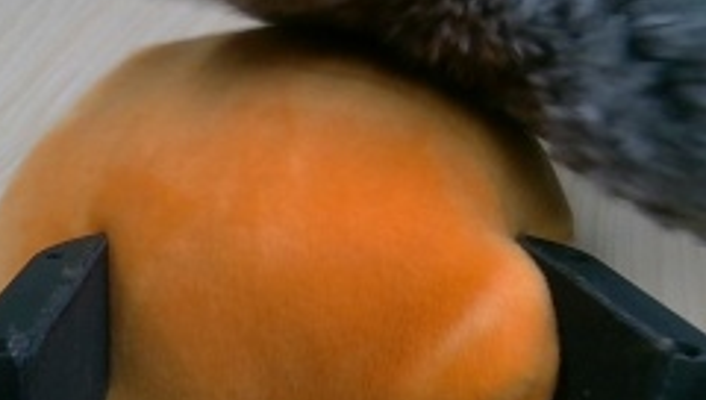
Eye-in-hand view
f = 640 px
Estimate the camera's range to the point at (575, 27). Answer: approximately 9.9 centimetres
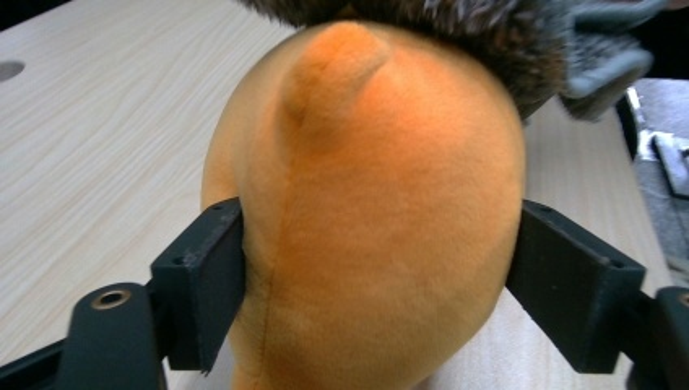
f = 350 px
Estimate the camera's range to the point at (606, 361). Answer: approximately 6.9 centimetres
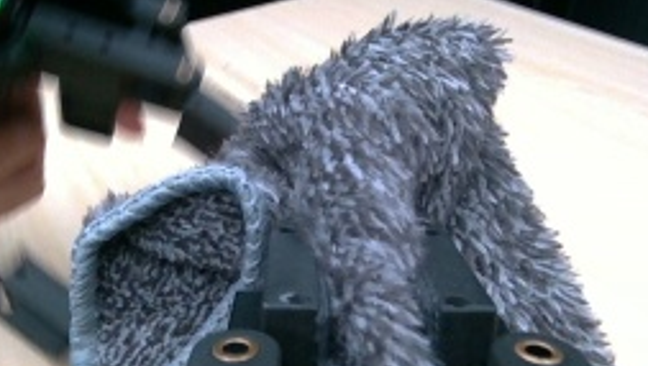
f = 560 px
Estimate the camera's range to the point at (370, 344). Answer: approximately 7.0 centimetres
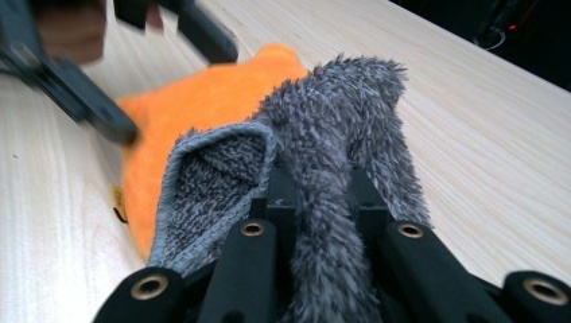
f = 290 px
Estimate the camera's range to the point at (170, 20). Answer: approximately 37.9 centimetres
